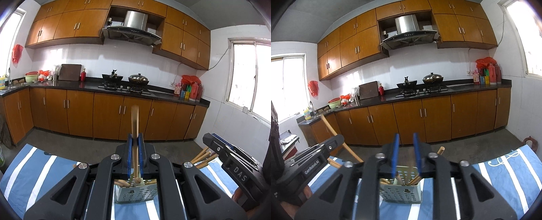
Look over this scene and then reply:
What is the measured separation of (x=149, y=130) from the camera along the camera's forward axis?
5.036 ft

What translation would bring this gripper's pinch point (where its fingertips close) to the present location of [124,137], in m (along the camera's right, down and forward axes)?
(-0.157, 0.366, 1.371)

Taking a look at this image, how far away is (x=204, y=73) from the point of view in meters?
1.75

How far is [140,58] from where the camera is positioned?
1.69 meters

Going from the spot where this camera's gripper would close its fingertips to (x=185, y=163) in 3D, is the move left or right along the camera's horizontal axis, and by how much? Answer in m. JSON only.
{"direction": "right", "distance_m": 0.039}

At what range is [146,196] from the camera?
9.36 inches

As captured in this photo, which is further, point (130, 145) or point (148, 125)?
point (148, 125)

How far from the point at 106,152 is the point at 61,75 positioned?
1508mm

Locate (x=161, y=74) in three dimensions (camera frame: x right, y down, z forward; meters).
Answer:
(0.495, -0.672, 1.856)

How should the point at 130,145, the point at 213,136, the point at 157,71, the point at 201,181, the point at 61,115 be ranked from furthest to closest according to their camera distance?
1. the point at 157,71
2. the point at 61,115
3. the point at 213,136
4. the point at 130,145
5. the point at 201,181

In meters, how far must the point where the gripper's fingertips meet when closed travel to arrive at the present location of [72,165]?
0.36

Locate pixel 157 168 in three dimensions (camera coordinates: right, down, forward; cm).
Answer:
(1.7, 4.4, 6.9)

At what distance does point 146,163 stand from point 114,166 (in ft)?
0.08

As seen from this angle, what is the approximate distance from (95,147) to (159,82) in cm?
157.4

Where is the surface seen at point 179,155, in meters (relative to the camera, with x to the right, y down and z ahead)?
(0.684, 0.708, 1.422)

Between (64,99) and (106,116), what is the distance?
62.2cm

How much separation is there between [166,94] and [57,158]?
172.0 centimetres

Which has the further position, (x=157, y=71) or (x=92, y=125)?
(x=157, y=71)

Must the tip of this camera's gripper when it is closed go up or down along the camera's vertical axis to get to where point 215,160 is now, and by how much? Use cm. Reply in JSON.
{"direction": "down", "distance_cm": 29.6}

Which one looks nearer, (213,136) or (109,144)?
(213,136)

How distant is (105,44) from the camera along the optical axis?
1496mm

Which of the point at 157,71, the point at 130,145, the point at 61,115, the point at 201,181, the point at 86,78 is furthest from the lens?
the point at 157,71

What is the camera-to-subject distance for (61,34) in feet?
3.16

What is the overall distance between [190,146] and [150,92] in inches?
49.82

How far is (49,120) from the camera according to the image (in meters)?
1.17

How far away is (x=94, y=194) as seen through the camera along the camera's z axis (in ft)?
0.13

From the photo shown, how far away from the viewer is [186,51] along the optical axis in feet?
4.66
